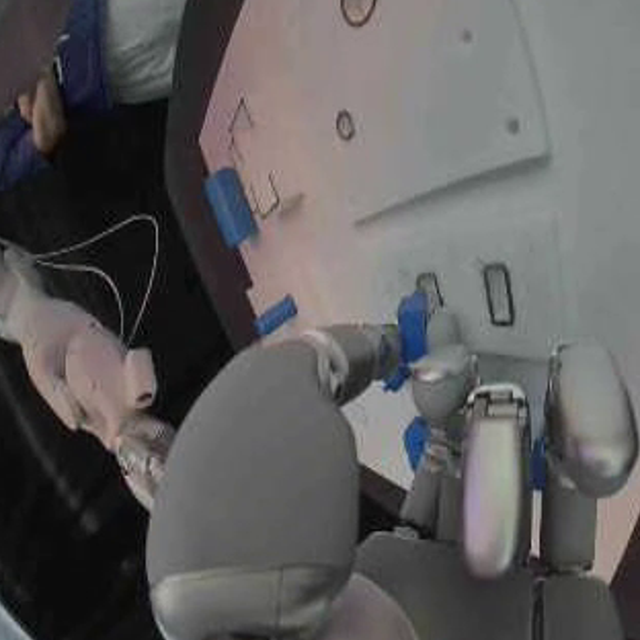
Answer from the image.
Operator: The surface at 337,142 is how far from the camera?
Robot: Around 14.1 centimeters.
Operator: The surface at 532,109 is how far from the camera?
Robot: Around 6.4 centimeters.
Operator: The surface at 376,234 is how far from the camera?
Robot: Around 15.4 centimeters.
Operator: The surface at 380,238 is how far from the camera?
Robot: Around 15.2 centimeters.
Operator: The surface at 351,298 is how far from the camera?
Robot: Around 19.7 centimeters.
